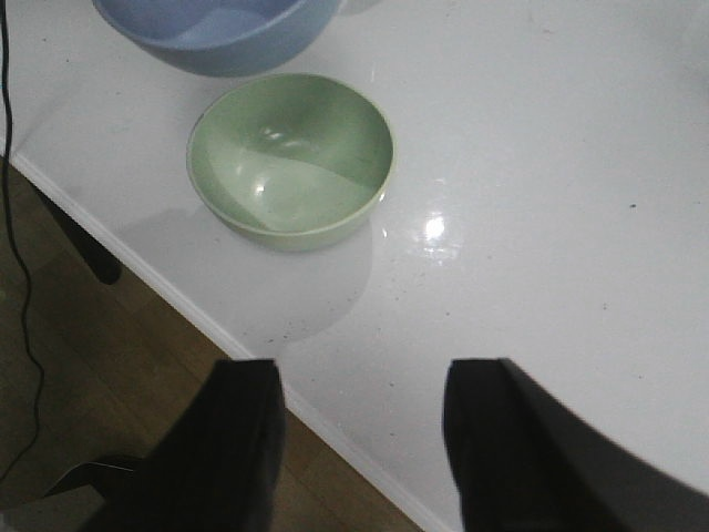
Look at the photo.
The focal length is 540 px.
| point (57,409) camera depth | 44 inches |
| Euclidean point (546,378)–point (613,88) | 11 inches |
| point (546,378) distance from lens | 13 inches |
